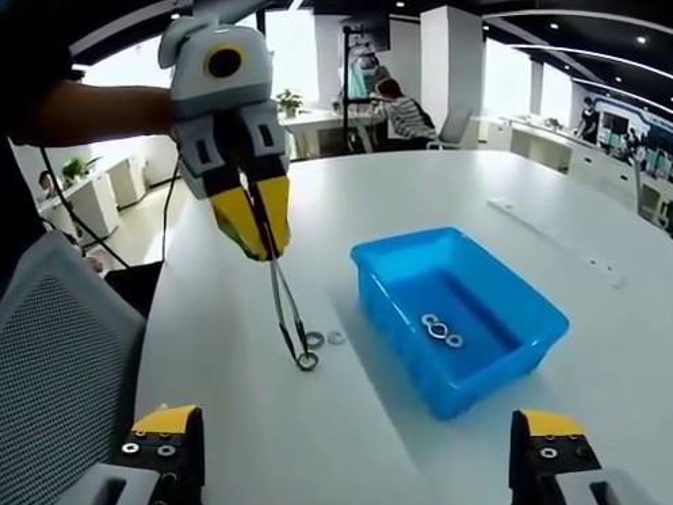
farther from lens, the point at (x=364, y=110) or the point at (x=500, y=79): The point at (x=500, y=79).
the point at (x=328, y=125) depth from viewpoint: 2.22 m.
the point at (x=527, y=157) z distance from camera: 2.63 m.
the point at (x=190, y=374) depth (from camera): 0.21 m.
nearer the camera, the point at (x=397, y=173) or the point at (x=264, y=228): The point at (x=264, y=228).
